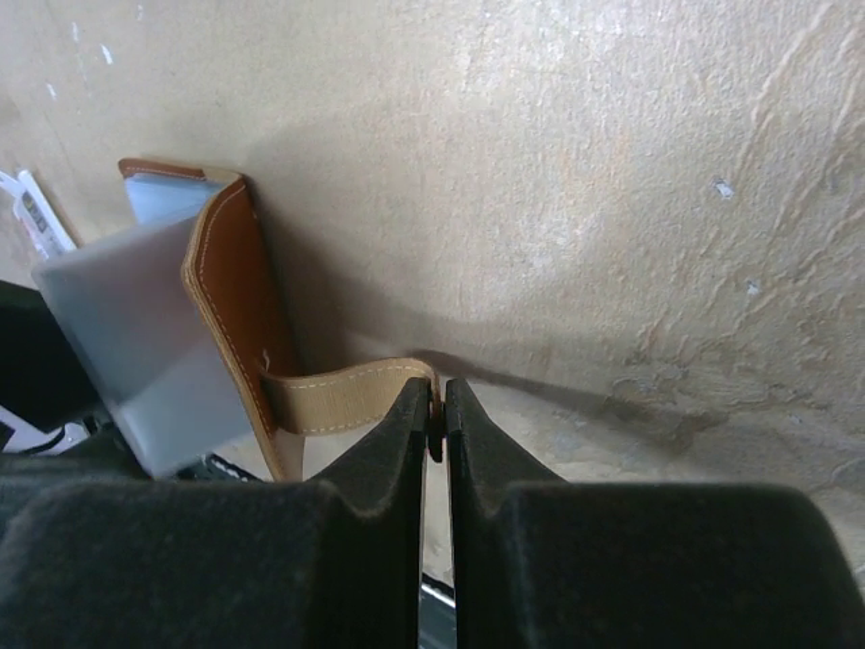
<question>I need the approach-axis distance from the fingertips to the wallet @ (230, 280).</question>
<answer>Around 0.029 m forward.</answer>
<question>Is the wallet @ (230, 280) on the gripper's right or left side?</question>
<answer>Left, judging by the image.</answer>
